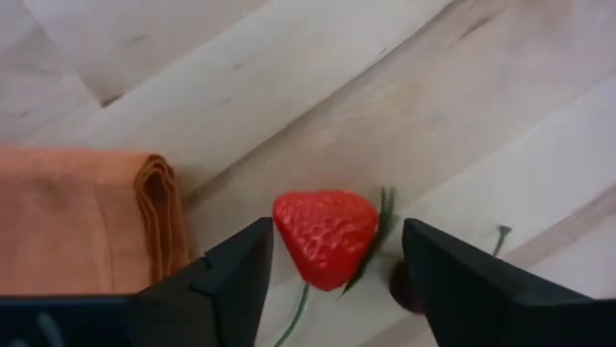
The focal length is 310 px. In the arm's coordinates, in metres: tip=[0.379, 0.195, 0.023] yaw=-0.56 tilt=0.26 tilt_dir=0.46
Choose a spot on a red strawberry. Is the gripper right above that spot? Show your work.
Red strawberry: pixel (325, 237)
Where the gripper would land: (339, 231)
Offset right in the image ~ -0.006 m
Offset up in the image ~ 0.001 m
Image right, in the arm's axes = (cos(yaw), sin(yaw)) = (cos(-0.56), sin(-0.56)) = (0.847, -0.531)
Image up, in the arm's axes = (-sin(yaw), cos(yaw)) = (0.531, 0.847)
Move = offset right * image right + offset up * image up = -0.006 * (0.847, -0.531) + 0.001 * (0.531, 0.847) = (-0.005, 0.004) m
Target = tip + move = (0.379, 0.195) + (-0.005, 0.004) = (0.374, 0.199) m
Length of the move = sqrt((-0.005)**2 + 0.004**2) = 0.006 m
Lined up (within 0.02 m)? 0.006 < 0.02, so yes
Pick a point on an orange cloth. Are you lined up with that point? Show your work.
Orange cloth: pixel (87, 224)
Where the gripper would land: (339, 231)
Offset right in the image ~ -0.079 m
Offset up in the image ~ 0.006 m
Image right, in the arm's axes = (cos(yaw), sin(yaw)) = (cos(-0.56), sin(-0.56)) = (0.847, -0.531)
Image up, in the arm's axes = (-sin(yaw), cos(yaw)) = (0.531, 0.847)
Move = offset right * image right + offset up * image up = -0.079 * (0.847, -0.531) + 0.006 * (0.531, 0.847) = (-0.064, 0.047) m
Target = tip + move = (0.379, 0.195) + (-0.064, 0.047) = (0.315, 0.242) m
Length of the move = sqrt((-0.064)**2 + 0.047**2) = 0.079 m
Lined up (within 0.02 m)? 0.079 >= 0.02, so no
